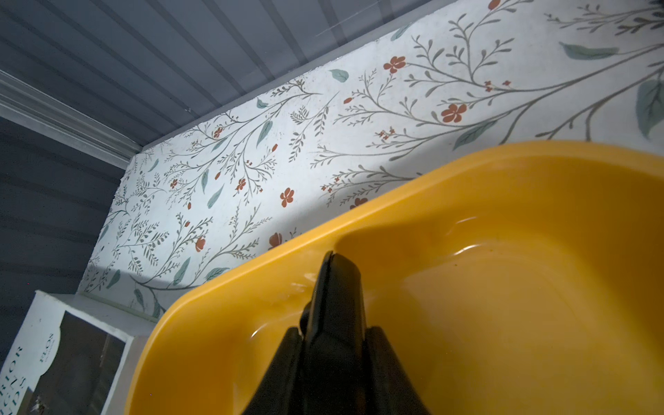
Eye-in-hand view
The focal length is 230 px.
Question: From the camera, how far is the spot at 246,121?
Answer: The depth of the spot at 246,121 is 29.2 centimeters.

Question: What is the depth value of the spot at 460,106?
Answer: From the look of it, the spot at 460,106 is 16.4 centimeters from the camera.

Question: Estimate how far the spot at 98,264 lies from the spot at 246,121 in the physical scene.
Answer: distance from the spot at 246,121 to the spot at 98,264 is roughly 31.7 centimeters

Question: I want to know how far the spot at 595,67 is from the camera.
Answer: The range from the camera to the spot at 595,67 is 13.3 centimeters.

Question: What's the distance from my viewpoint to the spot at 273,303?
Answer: The estimated depth of the spot at 273,303 from the camera is 15.2 centimeters.

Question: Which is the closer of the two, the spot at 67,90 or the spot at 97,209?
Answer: Between the spot at 67,90 and the spot at 97,209, the one that comes first in depth is the spot at 67,90.

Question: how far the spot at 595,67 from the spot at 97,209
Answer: As the crow flies, the spot at 595,67 to the spot at 97,209 is 68.7 centimeters.

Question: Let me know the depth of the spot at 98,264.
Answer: The estimated depth of the spot at 98,264 from the camera is 35.6 centimeters.

